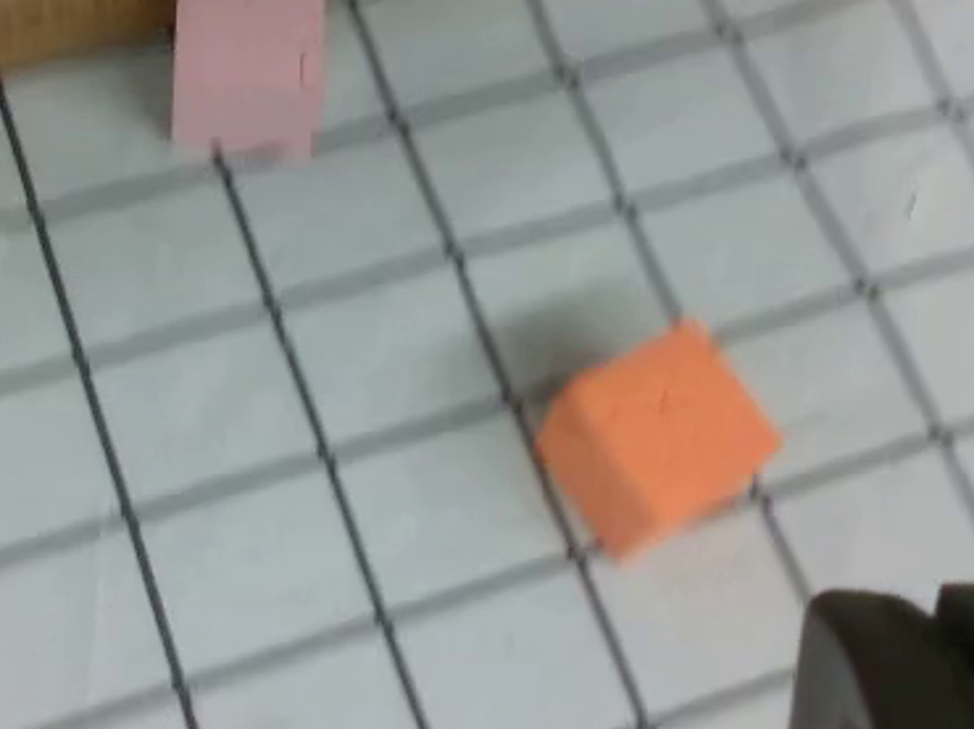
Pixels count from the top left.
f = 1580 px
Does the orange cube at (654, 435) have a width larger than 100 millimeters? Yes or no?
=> no
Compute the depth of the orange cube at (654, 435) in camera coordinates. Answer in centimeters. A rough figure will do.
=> The orange cube at (654, 435) sits about 34 centimeters away.
